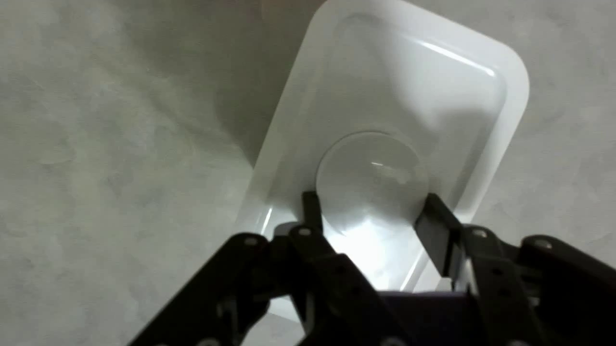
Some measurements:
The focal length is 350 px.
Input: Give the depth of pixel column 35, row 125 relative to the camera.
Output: 33.4 cm
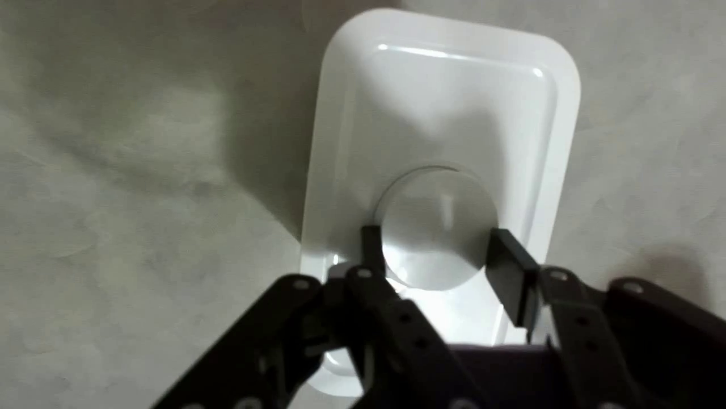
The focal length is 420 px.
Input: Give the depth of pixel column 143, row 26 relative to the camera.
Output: 28.5 cm
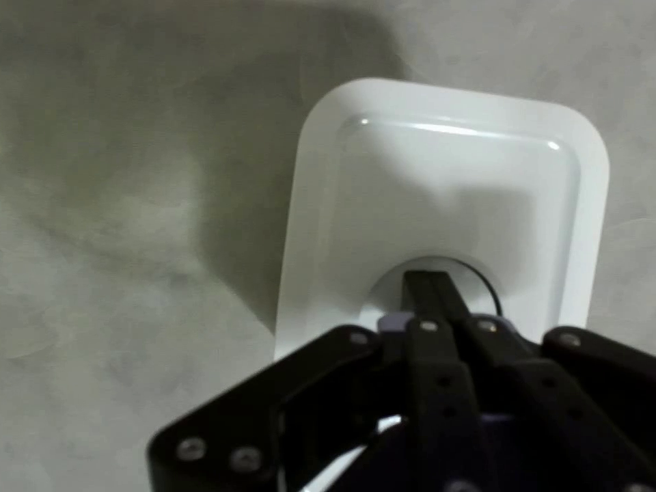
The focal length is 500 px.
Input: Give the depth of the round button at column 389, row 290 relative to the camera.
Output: 16.5 cm
